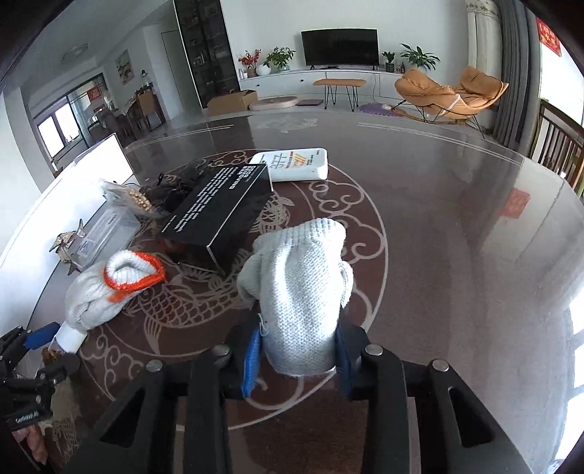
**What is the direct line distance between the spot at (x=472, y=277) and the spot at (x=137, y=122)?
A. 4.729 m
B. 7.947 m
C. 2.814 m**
A.

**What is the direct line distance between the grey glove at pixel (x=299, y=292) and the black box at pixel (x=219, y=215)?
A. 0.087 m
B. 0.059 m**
A.

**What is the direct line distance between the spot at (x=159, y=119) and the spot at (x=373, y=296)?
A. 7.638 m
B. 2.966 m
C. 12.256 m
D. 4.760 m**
D.

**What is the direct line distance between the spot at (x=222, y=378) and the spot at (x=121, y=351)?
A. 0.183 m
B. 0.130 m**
B.

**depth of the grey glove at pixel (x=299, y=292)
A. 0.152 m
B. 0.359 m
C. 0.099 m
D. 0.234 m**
C.

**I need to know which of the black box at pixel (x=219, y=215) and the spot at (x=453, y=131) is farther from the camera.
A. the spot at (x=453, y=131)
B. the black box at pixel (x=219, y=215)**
A.

